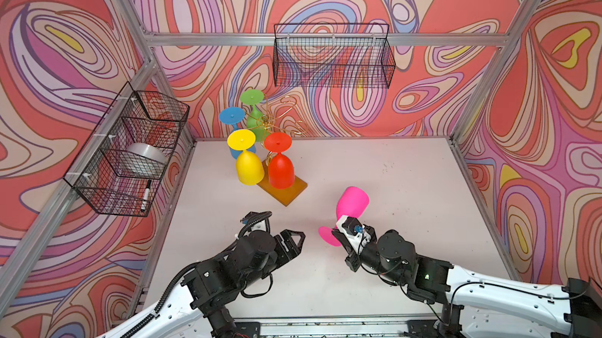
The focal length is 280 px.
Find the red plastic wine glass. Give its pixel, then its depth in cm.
(281, 173), 85.1 cm
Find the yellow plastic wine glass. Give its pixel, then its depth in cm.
(250, 169), 82.8 cm
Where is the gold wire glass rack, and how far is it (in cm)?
(266, 124), 83.8 cm
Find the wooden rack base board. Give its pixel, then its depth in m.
(286, 196), 1.027 m
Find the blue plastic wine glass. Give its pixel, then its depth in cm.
(233, 115), 82.4 cm
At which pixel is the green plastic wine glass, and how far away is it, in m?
(255, 121), 0.838 m
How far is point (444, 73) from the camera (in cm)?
105.5
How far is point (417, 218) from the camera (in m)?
0.989
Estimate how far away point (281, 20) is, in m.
0.906
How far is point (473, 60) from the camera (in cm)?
101.3
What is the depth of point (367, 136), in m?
1.276
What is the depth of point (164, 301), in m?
0.476
